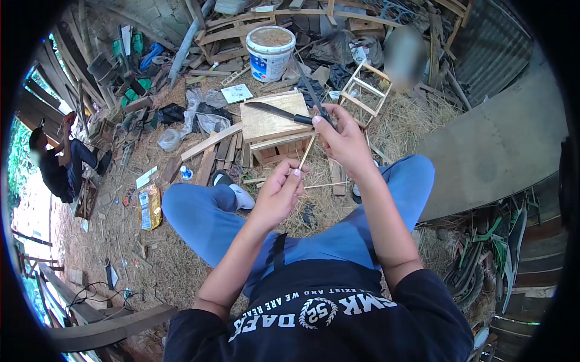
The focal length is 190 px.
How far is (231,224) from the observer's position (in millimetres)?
499

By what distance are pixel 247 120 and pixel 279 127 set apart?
14.0 cm

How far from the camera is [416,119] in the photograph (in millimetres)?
939

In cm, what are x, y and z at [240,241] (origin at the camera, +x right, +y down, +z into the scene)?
(-8.9, 10.2, 30.9)

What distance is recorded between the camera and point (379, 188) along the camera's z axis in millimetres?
299

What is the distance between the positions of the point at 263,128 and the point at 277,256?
509 millimetres

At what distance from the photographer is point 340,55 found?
1141 millimetres

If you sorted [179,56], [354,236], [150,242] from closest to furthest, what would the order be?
[354,236] → [150,242] → [179,56]

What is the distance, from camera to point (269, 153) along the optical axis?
919mm

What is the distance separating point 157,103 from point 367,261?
58.54 inches

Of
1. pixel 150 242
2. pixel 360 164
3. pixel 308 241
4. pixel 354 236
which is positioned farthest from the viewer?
pixel 150 242

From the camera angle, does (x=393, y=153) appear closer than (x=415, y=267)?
No

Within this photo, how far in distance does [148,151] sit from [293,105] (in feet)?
3.458

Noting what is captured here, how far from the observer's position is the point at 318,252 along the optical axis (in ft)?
1.415

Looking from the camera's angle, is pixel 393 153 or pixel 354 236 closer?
pixel 354 236

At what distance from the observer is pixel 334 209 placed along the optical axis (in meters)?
0.901

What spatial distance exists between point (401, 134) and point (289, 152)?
701mm

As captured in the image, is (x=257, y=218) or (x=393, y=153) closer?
(x=257, y=218)

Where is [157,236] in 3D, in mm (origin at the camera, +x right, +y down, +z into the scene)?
(-798, 319, 870)

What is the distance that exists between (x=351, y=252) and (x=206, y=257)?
1.284 ft

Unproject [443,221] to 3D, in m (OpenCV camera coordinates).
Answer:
(1.018, 0.254, 0.903)

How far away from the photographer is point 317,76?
1.089m

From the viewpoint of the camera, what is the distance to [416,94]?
1.065 m
